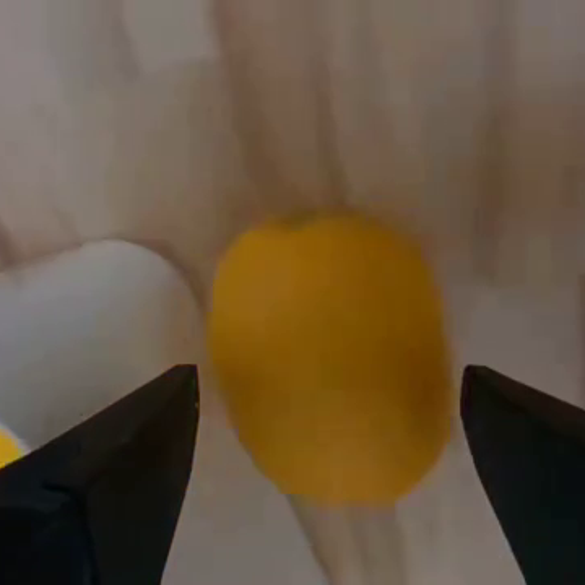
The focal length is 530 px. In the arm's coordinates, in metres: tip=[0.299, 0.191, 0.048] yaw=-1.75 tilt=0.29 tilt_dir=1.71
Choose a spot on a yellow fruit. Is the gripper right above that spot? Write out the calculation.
Yellow fruit: pixel (325, 319)
Where the gripper would land: (363, 331)
Offset right in the image ≈ -0.010 m
Offset up in the image ≈ 0.002 m
Image right, in the arm's axes = (cos(yaw), sin(yaw)) = (cos(-1.75), sin(-1.75)) = (-0.178, -0.984)
Image up, in the arm's axes = (-sin(yaw), cos(yaw)) = (0.984, -0.178)
Move = offset right * image right + offset up * image up = -0.010 * (-0.178, -0.984) + 0.002 * (0.984, -0.178) = (0.004, 0.009) m
New position = tip + move = (0.299, 0.191) + (0.004, 0.009) = (0.303, 0.200) m
Length of the move = sqrt(0.004^2 + 0.009^2) = 0.010 m
Lined up (within 0.02 m)? 0.010 < 0.02, so yes
